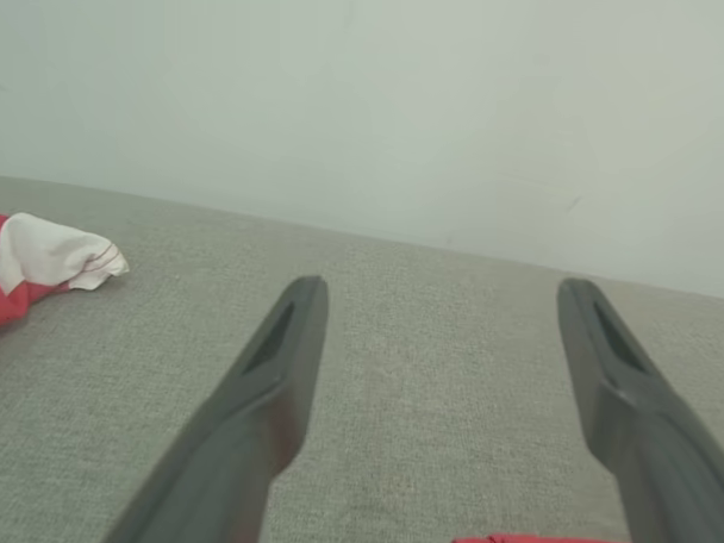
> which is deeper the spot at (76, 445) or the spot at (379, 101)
The spot at (379, 101)
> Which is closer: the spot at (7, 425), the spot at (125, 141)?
The spot at (7, 425)
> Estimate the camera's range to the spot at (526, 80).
About 0.543 m
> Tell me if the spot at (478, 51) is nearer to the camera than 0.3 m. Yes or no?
No
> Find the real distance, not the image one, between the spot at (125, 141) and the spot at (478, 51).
About 0.353 m
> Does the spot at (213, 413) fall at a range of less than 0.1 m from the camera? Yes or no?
Yes
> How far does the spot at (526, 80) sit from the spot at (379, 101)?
About 0.145 m
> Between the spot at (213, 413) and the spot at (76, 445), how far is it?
About 0.177 m
